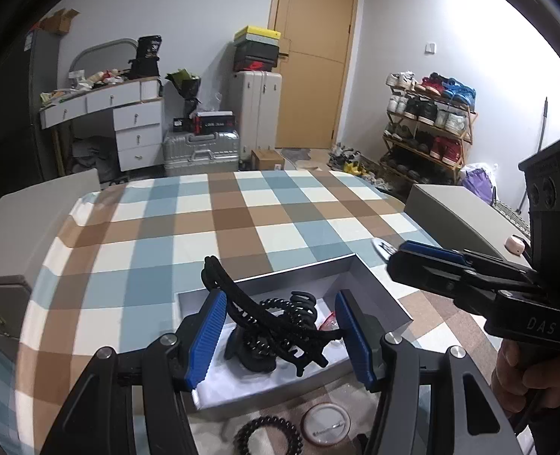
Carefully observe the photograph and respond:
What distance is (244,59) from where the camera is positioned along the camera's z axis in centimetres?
133.0

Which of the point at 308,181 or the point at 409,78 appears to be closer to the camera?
the point at 308,181

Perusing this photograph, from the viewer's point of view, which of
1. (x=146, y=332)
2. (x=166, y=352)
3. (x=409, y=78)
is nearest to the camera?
(x=166, y=352)

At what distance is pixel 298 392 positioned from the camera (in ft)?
0.48

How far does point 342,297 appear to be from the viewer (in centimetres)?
10.7

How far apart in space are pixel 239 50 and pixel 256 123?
670 mm

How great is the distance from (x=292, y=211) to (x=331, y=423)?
0.34 meters

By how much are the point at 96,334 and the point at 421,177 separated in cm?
170.5

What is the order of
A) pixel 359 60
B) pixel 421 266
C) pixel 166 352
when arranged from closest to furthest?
pixel 166 352, pixel 421 266, pixel 359 60

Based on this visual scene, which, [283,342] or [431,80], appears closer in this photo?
[283,342]

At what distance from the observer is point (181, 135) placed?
1217 mm

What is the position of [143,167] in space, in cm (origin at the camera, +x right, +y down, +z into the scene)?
(-97.8, -44.0, 141.9)

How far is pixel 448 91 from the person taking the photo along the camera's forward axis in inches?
37.31

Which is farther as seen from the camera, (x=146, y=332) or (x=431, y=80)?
(x=431, y=80)

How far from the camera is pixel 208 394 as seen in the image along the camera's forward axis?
0.15m

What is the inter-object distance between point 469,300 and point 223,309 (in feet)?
0.40

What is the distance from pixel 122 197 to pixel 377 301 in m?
0.48

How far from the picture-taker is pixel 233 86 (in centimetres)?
151.4

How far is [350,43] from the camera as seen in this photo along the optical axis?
1761 millimetres

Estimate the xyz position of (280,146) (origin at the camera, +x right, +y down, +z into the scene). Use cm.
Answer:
(0.3, -82.5, 226.1)

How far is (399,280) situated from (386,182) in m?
1.75

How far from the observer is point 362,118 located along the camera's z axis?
6.778ft

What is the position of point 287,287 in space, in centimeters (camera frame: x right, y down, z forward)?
(0.8, 5.8, 21.9)
